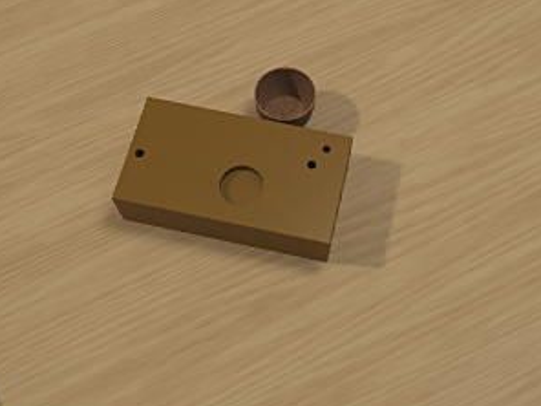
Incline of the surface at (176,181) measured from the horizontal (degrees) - 0 deg
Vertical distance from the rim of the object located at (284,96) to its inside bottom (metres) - 0.031 m
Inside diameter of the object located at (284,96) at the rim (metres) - 0.044 m
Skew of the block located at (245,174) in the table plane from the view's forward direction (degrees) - 72 deg
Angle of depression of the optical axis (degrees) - 66 deg
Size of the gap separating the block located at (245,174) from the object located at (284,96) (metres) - 0.005 m
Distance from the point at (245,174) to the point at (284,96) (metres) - 0.093 m
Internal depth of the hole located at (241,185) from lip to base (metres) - 0.006 m
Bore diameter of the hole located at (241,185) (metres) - 0.031 m
